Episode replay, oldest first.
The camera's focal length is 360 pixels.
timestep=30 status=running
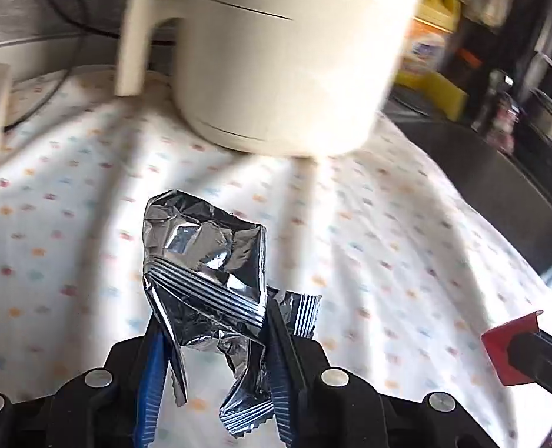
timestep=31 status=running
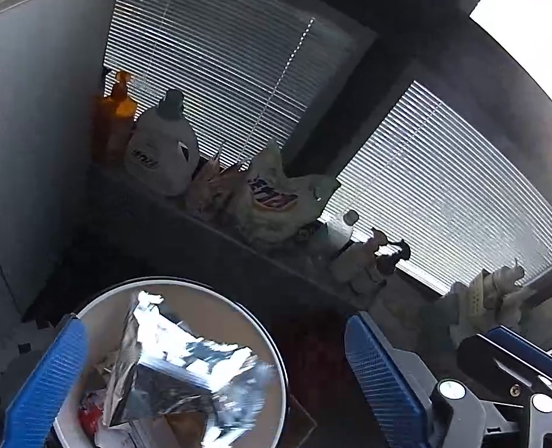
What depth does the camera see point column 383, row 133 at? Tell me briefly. Its depth is about 27.6in.
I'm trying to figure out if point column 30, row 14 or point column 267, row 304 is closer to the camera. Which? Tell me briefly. Point column 30, row 14 is closest.
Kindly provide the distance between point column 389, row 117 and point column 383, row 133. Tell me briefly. The distance is about 1.6in.
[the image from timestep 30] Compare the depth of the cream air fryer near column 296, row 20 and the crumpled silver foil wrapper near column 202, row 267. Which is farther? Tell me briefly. The farther one is the cream air fryer.
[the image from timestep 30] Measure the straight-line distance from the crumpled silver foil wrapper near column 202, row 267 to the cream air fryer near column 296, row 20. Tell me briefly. Around 8.3in, point to point.
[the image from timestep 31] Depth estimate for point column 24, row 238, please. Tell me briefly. I'd say 22.8in.
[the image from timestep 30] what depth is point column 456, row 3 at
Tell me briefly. 20.3in, roughly.
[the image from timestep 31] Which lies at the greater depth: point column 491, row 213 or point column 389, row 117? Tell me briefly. Point column 491, row 213, I'd say.
